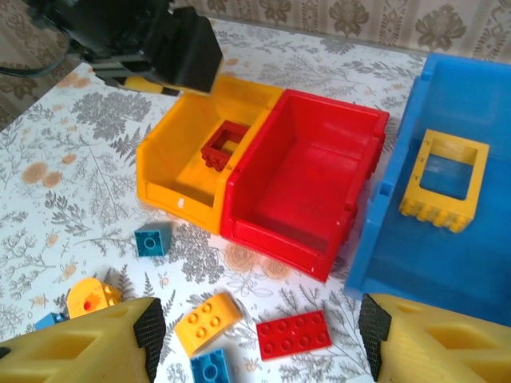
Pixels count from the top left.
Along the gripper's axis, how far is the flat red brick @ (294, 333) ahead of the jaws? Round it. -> 5 inches
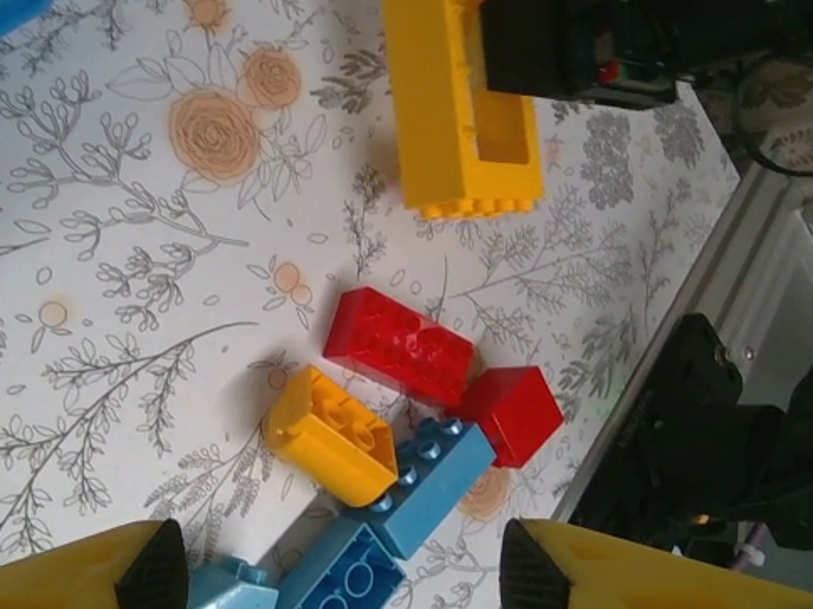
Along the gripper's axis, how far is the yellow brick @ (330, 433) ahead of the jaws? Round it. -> 5 inches
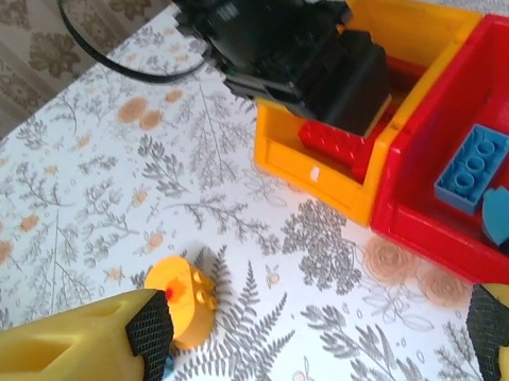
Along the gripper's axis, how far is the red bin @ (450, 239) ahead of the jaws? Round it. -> 5 inches
